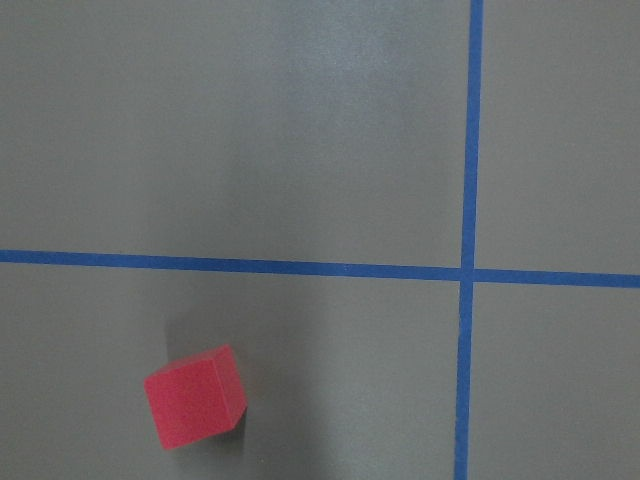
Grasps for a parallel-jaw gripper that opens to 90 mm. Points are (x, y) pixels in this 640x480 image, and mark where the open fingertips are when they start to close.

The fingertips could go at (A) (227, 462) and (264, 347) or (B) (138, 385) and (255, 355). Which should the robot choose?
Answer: B

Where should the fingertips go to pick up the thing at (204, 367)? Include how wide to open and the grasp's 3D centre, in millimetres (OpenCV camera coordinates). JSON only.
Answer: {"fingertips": [[169, 347], [240, 429]], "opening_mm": 79, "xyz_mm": [-84, 109, 336]}

